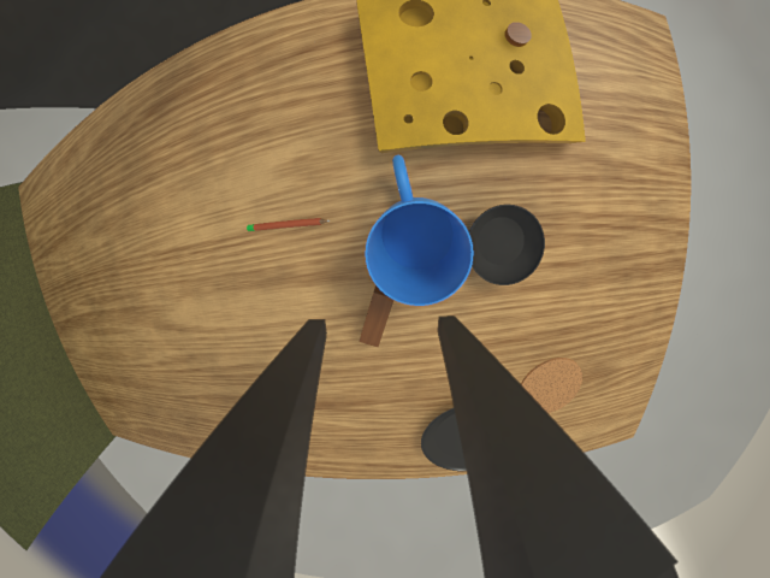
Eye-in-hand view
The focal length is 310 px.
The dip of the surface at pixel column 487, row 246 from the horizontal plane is 0 degrees.
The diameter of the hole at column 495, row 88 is 14 millimetres.
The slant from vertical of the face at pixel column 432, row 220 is 90 degrees.
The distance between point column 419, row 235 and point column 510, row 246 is 103 millimetres.
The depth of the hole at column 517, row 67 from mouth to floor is 29 millimetres.
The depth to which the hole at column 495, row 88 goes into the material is 5 millimetres.
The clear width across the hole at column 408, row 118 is 9 millimetres.
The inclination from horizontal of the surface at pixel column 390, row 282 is 89 degrees.
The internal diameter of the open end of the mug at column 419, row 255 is 85 millimetres.
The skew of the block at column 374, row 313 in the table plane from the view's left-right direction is 74 degrees.
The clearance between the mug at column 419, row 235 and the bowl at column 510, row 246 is 8 millimetres.
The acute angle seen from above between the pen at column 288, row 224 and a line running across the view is 3 degrees.
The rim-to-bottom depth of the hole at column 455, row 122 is 31 millimetres.
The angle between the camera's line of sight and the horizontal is 68 degrees.
